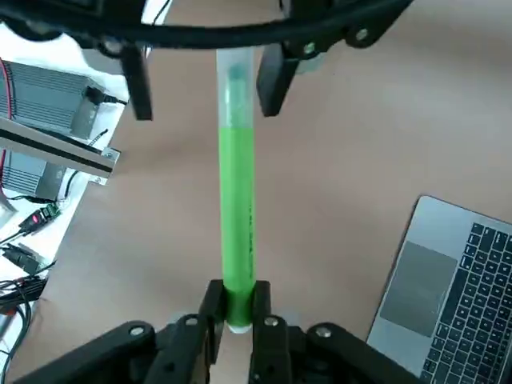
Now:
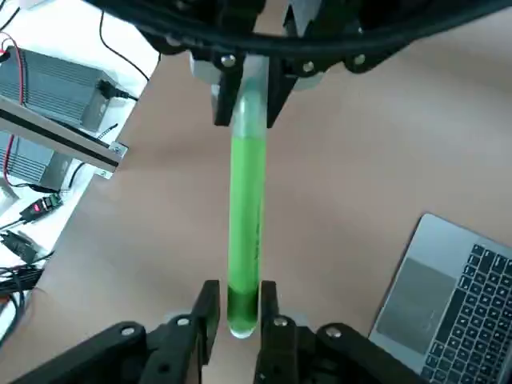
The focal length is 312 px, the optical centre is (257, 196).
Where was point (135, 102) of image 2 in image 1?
[124, 106]
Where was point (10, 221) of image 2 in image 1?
[9, 234]
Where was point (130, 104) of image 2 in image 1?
[119, 108]
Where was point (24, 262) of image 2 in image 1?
[27, 274]
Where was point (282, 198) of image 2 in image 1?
[277, 191]
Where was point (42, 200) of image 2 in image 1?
[40, 211]
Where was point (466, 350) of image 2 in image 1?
[472, 330]
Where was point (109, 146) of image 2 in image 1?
[101, 152]
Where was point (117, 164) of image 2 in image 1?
[111, 169]
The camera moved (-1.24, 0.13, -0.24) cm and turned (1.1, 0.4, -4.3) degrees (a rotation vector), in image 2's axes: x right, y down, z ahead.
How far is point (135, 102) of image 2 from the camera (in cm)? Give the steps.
Match in image 1: (124, 106)
Lens distortion: small
Corrected for the turn = (124, 106) rotated by (-1.1, -0.4, 4.3) degrees = (129, 102)
Parallax in x = 129 - 135 = -6 px, too small to triangulate
Depth ≈ 66.3 cm
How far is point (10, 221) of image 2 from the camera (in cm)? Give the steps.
Match in image 1: (9, 234)
Lens distortion: small
Corrected for the turn = (9, 234) rotated by (-1.1, -0.4, 4.3) degrees = (3, 221)
Parallax in x = 3 - 10 = -7 px, too small to triangulate
Depth ≈ 65.9 cm
